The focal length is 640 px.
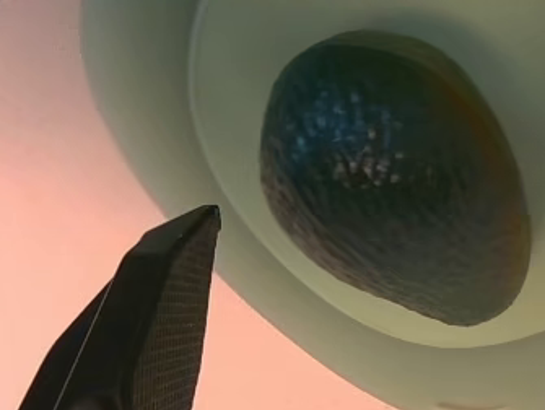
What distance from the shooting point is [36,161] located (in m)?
0.19

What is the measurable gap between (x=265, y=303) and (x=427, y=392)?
6.2cm

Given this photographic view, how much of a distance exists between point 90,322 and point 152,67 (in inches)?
3.86

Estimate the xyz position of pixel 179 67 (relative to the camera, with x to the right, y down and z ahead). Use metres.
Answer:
(-0.024, -0.037, 0.175)

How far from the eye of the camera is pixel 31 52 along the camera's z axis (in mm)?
178

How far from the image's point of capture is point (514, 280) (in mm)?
177

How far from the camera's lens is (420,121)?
5.70 inches

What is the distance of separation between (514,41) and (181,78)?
0.09 m

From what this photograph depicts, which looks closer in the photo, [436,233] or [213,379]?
[436,233]

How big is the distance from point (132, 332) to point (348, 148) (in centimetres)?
7.4

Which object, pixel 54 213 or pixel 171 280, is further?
pixel 54 213

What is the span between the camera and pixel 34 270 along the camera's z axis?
0.648 ft

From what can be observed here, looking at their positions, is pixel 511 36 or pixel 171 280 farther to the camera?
pixel 511 36

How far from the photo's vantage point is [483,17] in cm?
16.3

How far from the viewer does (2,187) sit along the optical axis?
7.43 inches

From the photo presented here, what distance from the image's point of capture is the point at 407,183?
0.14 meters

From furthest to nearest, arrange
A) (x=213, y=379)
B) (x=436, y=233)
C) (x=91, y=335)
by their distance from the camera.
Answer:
(x=213, y=379) → (x=436, y=233) → (x=91, y=335)

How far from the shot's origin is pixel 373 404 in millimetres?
210

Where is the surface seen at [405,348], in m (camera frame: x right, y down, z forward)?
(0.043, 0.046, 0.204)

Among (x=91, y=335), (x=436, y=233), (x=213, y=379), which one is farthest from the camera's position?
(x=213, y=379)

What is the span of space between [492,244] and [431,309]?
2.4cm

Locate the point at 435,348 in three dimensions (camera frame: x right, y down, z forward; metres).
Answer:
(0.053, 0.047, 0.203)

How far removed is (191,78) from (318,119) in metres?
0.04
